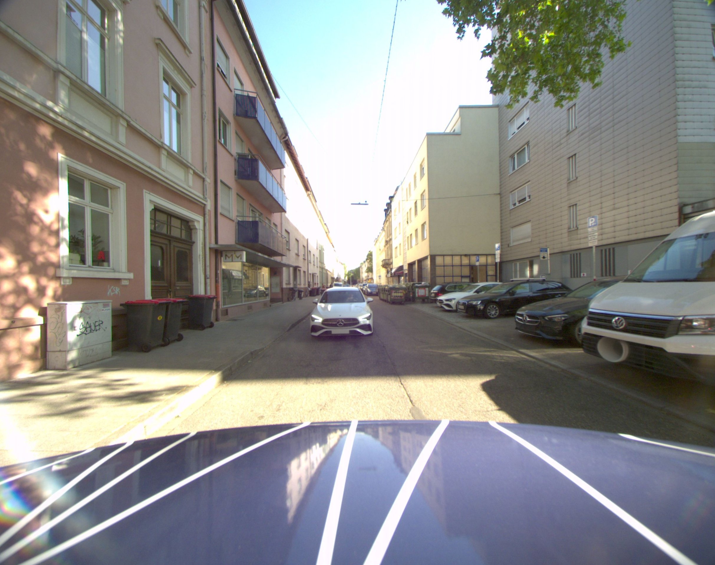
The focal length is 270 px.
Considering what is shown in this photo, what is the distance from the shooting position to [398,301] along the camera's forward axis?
763 inches

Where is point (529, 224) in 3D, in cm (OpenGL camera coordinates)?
(1213, 408, -1908)

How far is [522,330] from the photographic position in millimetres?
6724

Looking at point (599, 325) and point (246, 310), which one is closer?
point (599, 325)

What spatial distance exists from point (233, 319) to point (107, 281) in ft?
19.8

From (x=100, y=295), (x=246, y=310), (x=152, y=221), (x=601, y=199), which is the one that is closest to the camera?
(x=100, y=295)

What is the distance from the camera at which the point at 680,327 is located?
3194 millimetres

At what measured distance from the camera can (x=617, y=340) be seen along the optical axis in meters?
3.74

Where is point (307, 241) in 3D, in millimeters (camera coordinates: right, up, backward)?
(-5687, 4655, -30469)

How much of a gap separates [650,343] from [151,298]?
975cm

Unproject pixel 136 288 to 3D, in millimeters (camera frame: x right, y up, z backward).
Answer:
(-5161, -149, -6223)

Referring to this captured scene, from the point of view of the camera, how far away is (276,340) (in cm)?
806

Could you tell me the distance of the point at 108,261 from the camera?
567cm

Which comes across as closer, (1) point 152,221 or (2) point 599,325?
(2) point 599,325

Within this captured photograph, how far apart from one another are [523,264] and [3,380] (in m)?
23.7

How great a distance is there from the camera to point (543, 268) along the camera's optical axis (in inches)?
698

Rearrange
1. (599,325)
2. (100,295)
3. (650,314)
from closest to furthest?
(650,314) → (599,325) → (100,295)

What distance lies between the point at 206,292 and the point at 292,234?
1453 cm

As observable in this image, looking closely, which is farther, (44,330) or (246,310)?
(246,310)

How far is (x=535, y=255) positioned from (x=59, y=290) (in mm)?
22036

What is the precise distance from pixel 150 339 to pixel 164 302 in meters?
2.31

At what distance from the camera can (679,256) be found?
439cm

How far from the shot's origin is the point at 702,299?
10.9 ft
